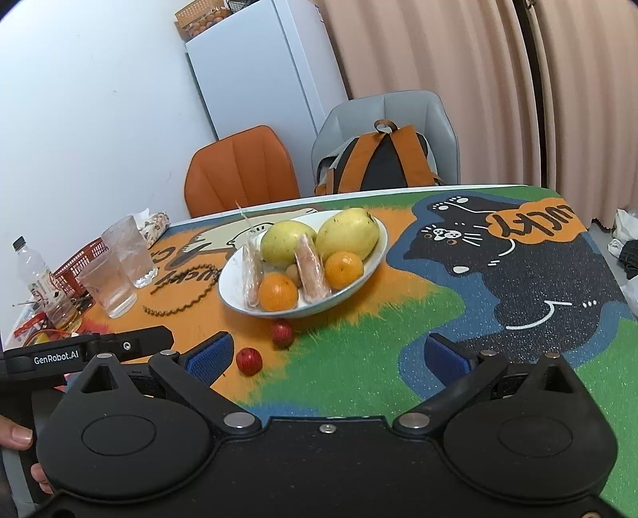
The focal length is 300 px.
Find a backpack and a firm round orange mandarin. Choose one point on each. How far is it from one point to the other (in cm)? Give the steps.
Backpack: pixel (382, 159), depth ≈ 76.0 cm
Firm round orange mandarin: pixel (344, 267), depth ≈ 29.2 cm
Difference across the image ≈ 31.2 cm
Depth difference = 76.0 - 29.2 = 46.8 cm
Straight-line distance = √(difference across the image² + depth difference²) = √(31.2² + 46.8²) = 56.2 cm
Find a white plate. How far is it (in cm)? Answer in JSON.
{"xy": [231, 286], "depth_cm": 34.0}
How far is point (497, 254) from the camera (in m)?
0.301
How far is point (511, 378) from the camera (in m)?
0.076
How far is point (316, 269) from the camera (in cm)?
29.7
